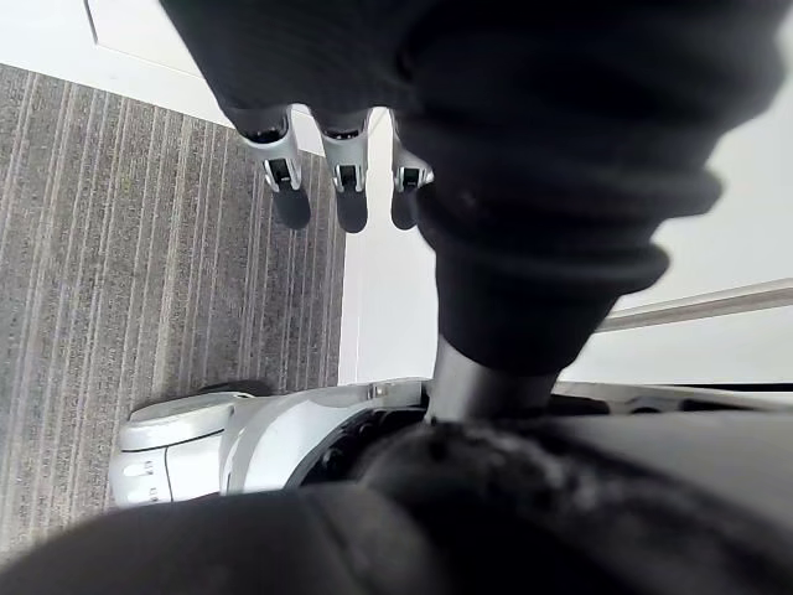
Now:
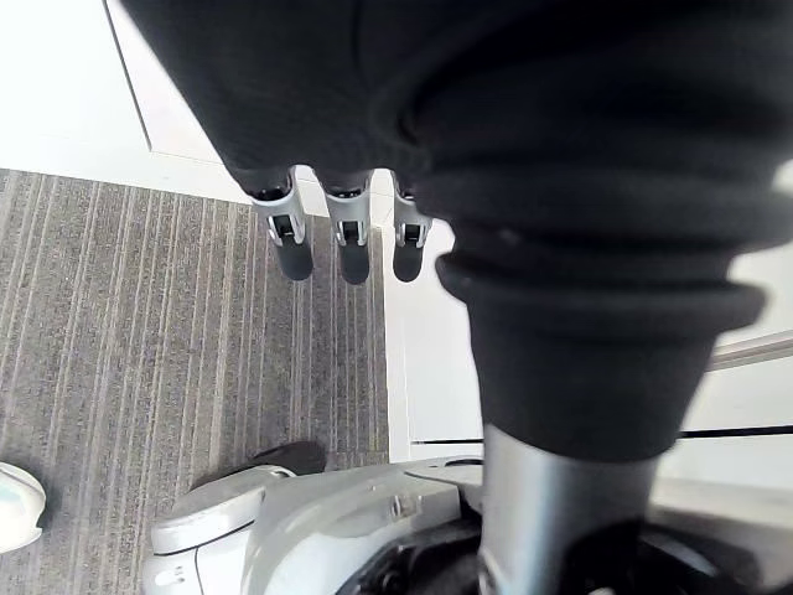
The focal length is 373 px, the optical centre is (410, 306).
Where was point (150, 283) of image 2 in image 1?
[90, 195]
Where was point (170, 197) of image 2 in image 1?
[116, 100]
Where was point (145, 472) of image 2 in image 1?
[83, 394]
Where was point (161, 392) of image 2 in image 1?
[101, 314]
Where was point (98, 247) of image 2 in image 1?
[32, 148]
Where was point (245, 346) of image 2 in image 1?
[195, 276]
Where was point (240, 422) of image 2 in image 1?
[187, 352]
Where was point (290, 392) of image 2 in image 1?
[241, 328]
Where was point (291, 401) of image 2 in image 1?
[242, 335]
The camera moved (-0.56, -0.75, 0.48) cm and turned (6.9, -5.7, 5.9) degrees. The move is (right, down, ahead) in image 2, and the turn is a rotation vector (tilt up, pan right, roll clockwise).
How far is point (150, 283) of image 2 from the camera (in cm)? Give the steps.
Same point in image 1: (90, 195)
Lens distortion: small
Corrected for the turn = (90, 195) rotated by (-6.9, 5.7, -5.9) degrees = (149, 277)
Parallax in y = 277 - 283 = -6 px, too small to triangulate
Depth ~ 51.1 cm
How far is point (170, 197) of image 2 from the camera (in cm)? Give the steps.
Same point in image 1: (116, 100)
Lens distortion: small
Corrected for the turn = (116, 100) rotated by (-6.9, 5.7, -5.9) degrees = (170, 192)
Parallax in y = 192 - 197 = -5 px, too small to triangulate
Depth ~ 54.4 cm
